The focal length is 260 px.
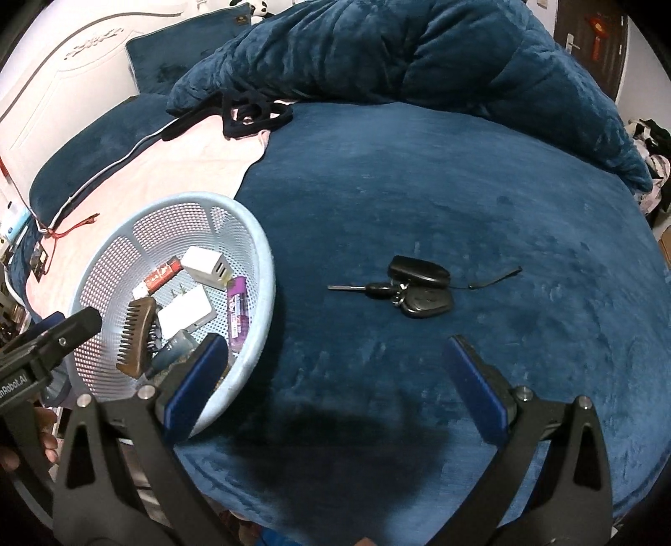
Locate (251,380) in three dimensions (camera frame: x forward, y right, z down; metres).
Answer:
(0.203, -0.069, 0.098)

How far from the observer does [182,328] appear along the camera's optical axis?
223 millimetres

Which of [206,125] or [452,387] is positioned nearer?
[452,387]

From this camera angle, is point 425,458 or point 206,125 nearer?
point 425,458

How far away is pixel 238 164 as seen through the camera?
0.395 m

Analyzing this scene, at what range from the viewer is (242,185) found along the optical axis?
36.7 centimetres

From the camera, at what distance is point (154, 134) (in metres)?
0.551

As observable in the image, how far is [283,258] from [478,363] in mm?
231

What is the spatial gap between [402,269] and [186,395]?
0.220m

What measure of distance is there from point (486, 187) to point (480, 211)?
0.226 ft

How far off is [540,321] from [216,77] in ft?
2.893

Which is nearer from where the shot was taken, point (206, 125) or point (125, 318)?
point (125, 318)

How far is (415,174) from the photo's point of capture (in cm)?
35.7

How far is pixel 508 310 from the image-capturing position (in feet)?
0.716

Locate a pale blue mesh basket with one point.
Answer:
(260, 269)

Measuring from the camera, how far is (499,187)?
332 millimetres

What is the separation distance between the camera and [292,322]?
0.235 meters

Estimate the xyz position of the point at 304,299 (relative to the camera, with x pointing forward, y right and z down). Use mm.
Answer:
(249, -26, 30)
